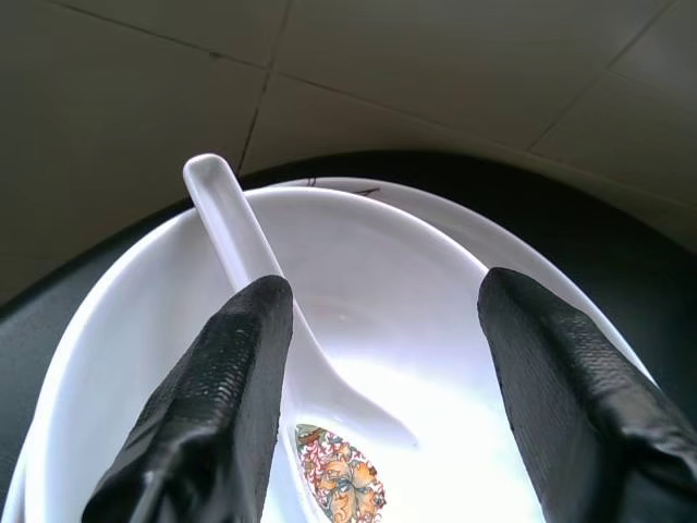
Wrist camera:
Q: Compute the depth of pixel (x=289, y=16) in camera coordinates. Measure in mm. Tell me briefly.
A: About 227 mm from the camera.
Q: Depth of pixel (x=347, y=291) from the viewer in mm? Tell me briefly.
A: Depth: 174 mm.
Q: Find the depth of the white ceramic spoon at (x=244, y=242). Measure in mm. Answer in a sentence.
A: That's 139 mm.
